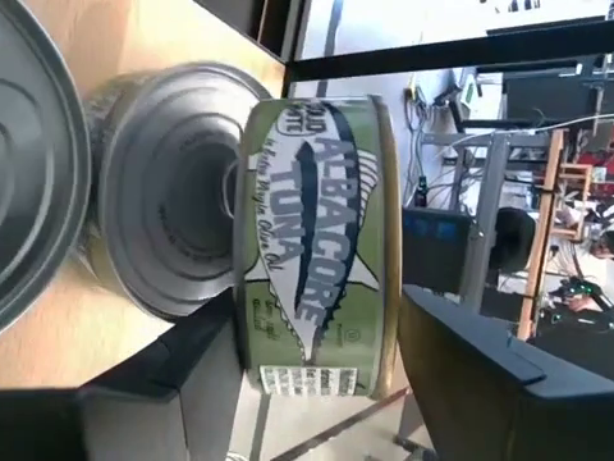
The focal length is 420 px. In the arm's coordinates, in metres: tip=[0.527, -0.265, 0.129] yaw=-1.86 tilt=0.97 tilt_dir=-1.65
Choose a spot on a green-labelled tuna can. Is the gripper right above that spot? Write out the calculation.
Green-labelled tuna can: at (311, 231)
Where the gripper would land: (222, 278)
Offset right in the picture ≈ -0.016 m (measured parallel to the ground, though from here the point appears right of the landing spot)
Offset up in the picture ≈ 0.021 m
Picture right, in the arm's axes = (cos(yaw), sin(yaw)) = (cos(-1.86), sin(-1.86)) = (-0.285, -0.958)
Picture up, in the arm's axes = (-sin(yaw), cos(yaw)) = (0.958, -0.285)
Move = offset right × picture right + offset up × picture up = -0.016 × (-0.285, -0.958) + 0.021 × (0.958, -0.285) = (0.025, 0.009) m
Goal = tip + move = (0.527, -0.265) + (0.025, 0.009) = (0.552, -0.256) m
Length of the move = √(0.025² + 0.009²) = 0.027 m
Lined up (within 0.02 m)? 0.027 ≥ 0.02, so no
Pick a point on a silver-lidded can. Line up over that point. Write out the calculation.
Silver-lidded can: at (159, 192)
Where the gripper would land: (222, 278)
Offset right in the picture ≈ -0.024 m
Offset up in the picture ≈ 0.028 m
Picture right, in the arm's axes = (cos(yaw), sin(yaw)) = (cos(-1.86), sin(-1.86)) = (-0.285, -0.958)
Picture up, in the arm's axes = (-sin(yaw), cos(yaw)) = (0.958, -0.285)
Move = offset right × picture right + offset up × picture up = -0.024 × (-0.285, -0.958) + 0.028 × (0.958, -0.285) = (0.034, 0.015) m
Goal = tip + move = (0.527, -0.265) + (0.034, 0.015) = (0.561, -0.250) m
Length of the move = √(0.034² + 0.015²) = 0.037 m
Lined up before the move (within 0.02 m)? 0.037 ≥ 0.02, so no
